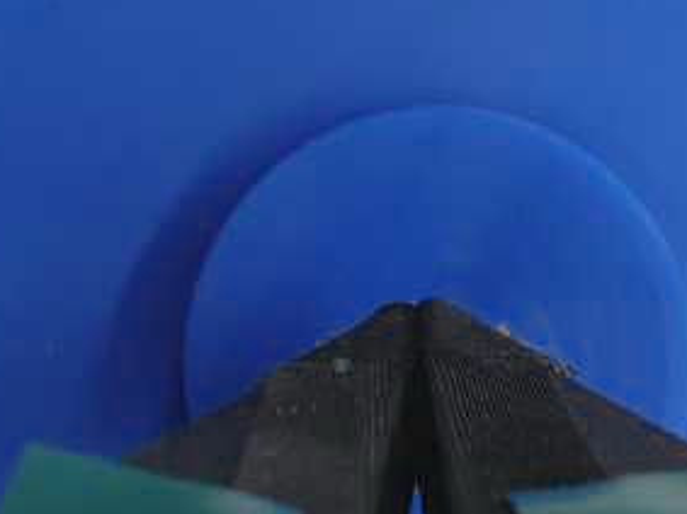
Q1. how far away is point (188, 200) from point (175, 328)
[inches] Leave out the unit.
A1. 0.6

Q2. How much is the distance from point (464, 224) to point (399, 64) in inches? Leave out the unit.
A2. 0.8

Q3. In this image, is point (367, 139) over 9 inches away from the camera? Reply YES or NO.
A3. NO.

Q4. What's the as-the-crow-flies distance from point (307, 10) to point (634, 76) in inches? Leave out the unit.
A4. 1.5

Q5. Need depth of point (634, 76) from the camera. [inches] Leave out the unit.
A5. 7.0

